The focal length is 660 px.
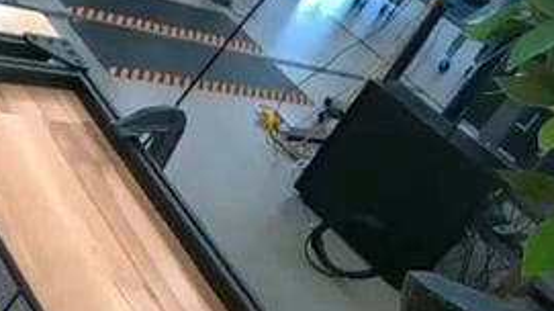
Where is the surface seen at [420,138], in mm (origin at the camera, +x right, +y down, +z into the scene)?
(501, -60, 2550)

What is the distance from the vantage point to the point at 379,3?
15.416ft

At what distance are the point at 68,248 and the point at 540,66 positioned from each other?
357 mm

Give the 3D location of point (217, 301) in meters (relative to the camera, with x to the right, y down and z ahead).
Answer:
(-0.051, 0.124, 0.560)

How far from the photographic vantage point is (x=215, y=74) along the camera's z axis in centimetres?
355.2

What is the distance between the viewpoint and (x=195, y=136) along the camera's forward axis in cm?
282.2

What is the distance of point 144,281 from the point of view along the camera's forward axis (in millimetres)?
527

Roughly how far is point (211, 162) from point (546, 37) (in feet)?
8.02

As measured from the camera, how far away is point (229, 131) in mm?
3051

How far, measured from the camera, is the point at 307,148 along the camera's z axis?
336.5cm

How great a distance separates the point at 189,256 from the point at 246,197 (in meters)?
2.03

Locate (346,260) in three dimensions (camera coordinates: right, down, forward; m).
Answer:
(0.250, 0.400, 2.585)

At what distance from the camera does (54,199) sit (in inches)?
21.49

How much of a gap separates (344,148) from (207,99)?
0.81 m

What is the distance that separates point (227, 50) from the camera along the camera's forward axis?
395.1 cm

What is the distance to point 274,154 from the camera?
3.09m

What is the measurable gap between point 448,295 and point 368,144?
8.467 ft

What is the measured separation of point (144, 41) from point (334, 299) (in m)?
1.78
